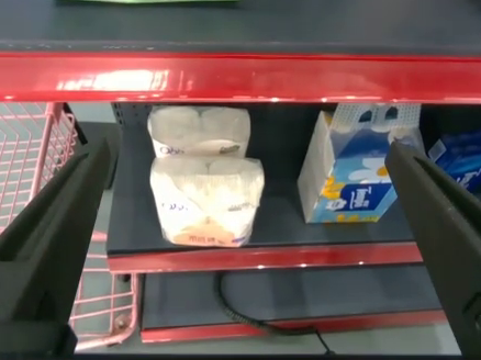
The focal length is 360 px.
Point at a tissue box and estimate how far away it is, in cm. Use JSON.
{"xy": [208, 188], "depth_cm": 53.9}
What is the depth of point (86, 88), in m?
0.30
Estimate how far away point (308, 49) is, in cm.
29.6
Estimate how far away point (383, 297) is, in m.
1.07
